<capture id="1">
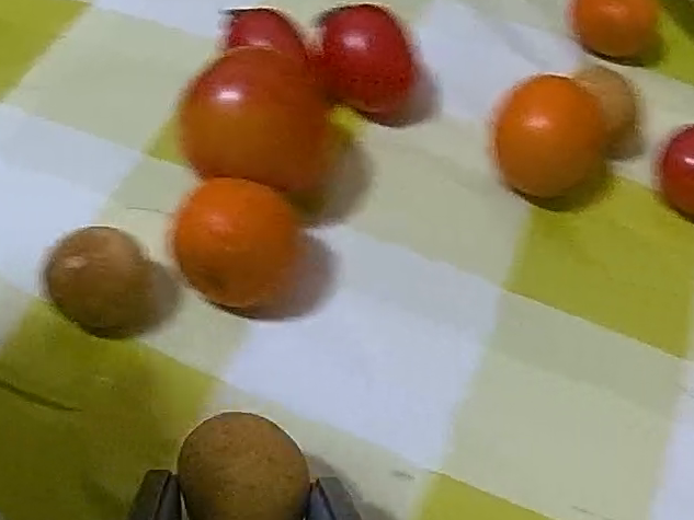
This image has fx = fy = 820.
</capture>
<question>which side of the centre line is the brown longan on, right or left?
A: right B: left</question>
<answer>B: left</answer>
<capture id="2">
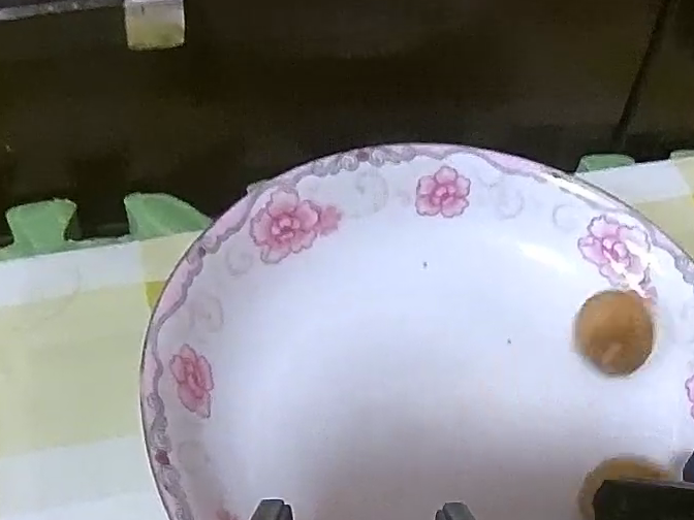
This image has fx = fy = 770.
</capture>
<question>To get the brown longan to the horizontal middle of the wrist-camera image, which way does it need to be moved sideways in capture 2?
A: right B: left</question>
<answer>B: left</answer>
